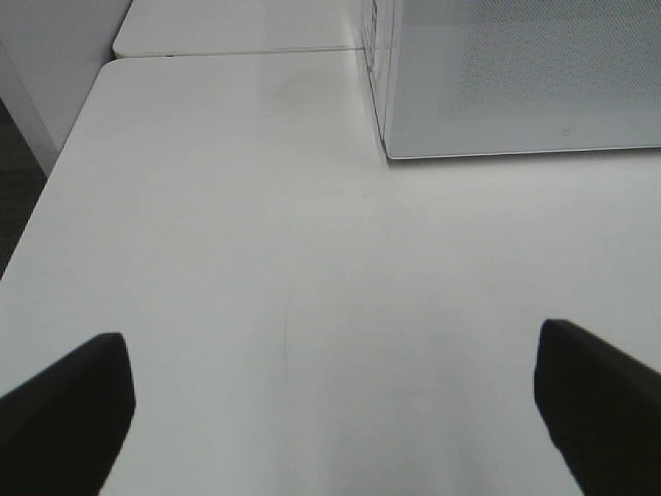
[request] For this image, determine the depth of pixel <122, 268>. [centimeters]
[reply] 45.3 cm.
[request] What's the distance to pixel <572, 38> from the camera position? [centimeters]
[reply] 43.3 cm.
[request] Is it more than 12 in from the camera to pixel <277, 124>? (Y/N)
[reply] Y.
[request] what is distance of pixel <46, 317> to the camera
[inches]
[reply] 16.5 in.
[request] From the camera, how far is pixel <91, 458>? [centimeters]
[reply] 10.2 cm.
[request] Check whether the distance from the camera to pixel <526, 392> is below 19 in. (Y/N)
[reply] Y.
